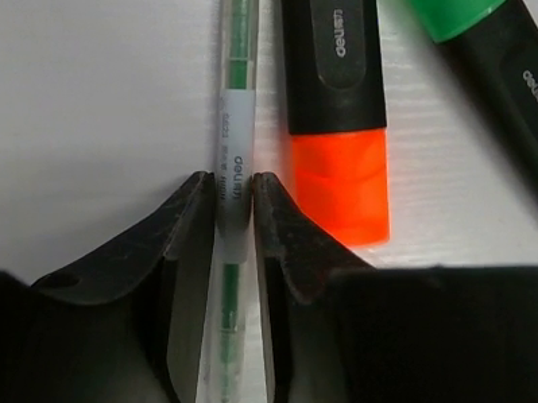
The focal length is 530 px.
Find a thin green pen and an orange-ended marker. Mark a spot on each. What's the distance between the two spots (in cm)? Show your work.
Thin green pen: pixel (239, 20), depth ≈ 14.4 cm
Orange-ended marker: pixel (335, 89), depth ≈ 13.9 cm
Offset across the image ≈ 3.2 cm
Depth offset = 14.4 - 13.9 = 0.5 cm
Straight-line distance = √(offset across the image² + depth offset²) = √(3.2² + 0.5²) = 3.2 cm
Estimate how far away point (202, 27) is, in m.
0.147
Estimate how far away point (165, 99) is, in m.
0.147
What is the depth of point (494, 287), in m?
0.033
